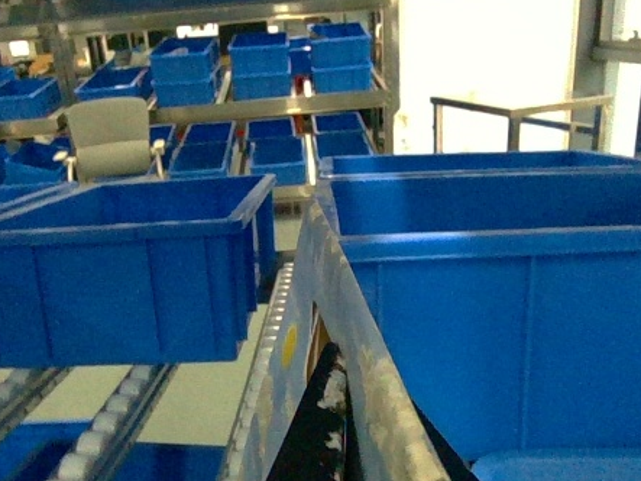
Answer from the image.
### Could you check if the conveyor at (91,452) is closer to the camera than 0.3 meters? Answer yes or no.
No

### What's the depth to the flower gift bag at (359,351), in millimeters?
Roughly 86 millimeters from the viewpoint.

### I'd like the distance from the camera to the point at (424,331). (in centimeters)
39.9 centimeters or so.

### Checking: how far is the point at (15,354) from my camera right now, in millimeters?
Approximately 673 millimeters.

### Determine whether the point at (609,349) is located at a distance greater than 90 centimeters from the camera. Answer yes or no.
No

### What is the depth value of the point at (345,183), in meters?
Approximately 0.713 meters.

